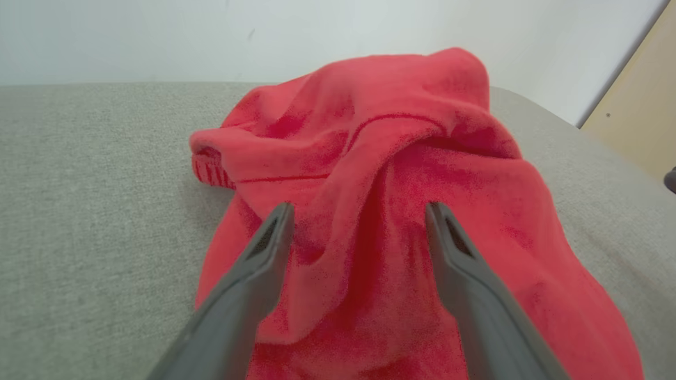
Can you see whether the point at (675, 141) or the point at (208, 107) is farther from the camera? the point at (675, 141)
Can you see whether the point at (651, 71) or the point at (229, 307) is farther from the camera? the point at (651, 71)
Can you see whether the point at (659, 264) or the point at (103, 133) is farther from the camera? the point at (659, 264)
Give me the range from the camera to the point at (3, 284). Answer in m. approx. 0.119 metres
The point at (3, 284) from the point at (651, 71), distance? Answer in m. approx. 1.266 metres
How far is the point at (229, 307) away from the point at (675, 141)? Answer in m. approx. 1.177 metres
